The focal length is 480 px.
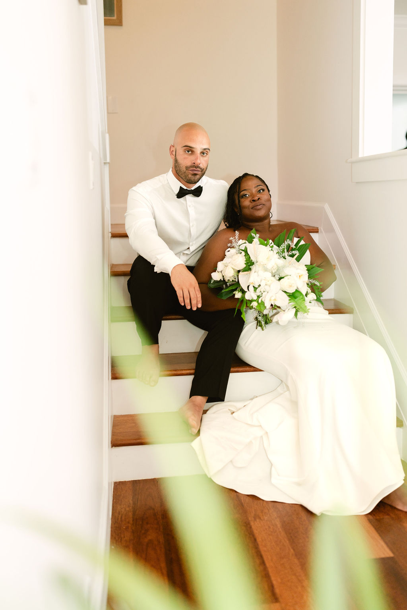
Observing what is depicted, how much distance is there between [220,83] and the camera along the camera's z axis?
3.91 metres

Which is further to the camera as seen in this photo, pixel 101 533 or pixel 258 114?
pixel 258 114

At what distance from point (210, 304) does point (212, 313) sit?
6cm

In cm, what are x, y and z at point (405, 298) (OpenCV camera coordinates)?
(86, -3, 204)

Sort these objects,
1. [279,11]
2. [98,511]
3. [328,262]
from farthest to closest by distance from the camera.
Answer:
[279,11], [328,262], [98,511]

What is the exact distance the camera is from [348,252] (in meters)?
2.58

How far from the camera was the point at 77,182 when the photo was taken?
113cm

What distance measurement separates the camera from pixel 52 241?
0.74 m

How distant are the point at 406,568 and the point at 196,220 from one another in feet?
5.60

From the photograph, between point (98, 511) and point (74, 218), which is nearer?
point (74, 218)

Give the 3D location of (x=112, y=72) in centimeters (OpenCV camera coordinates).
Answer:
(-72, -182, 375)

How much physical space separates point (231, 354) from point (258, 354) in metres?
0.11

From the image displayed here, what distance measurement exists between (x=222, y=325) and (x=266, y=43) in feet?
9.44

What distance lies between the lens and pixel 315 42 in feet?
9.83

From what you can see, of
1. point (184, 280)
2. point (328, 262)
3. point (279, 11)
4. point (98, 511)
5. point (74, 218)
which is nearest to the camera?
point (74, 218)

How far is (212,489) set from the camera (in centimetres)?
186

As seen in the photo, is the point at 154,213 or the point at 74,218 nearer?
the point at 74,218

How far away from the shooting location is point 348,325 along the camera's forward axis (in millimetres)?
2516

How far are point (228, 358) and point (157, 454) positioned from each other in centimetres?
49

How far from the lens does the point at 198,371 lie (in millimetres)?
2043

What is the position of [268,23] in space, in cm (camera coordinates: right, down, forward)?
(52, -229, 389)

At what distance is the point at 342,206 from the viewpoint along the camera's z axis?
2.67 m

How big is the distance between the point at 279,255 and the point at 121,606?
138 cm
